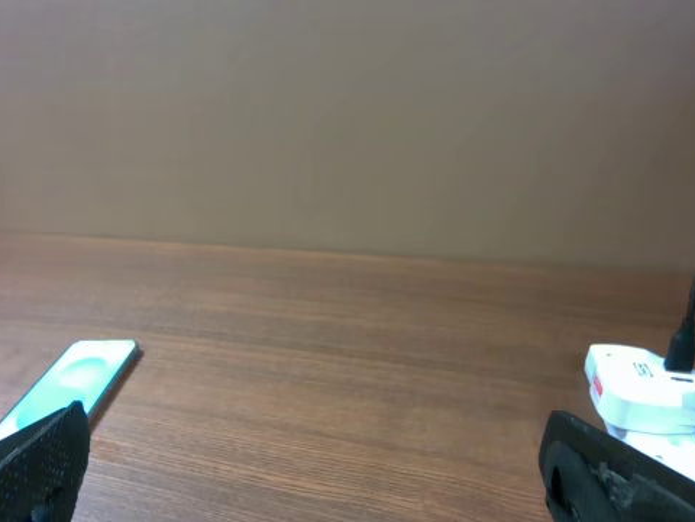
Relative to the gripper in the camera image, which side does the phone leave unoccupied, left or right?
right
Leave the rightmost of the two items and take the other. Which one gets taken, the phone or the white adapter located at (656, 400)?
the phone
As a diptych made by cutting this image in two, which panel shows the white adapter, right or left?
right
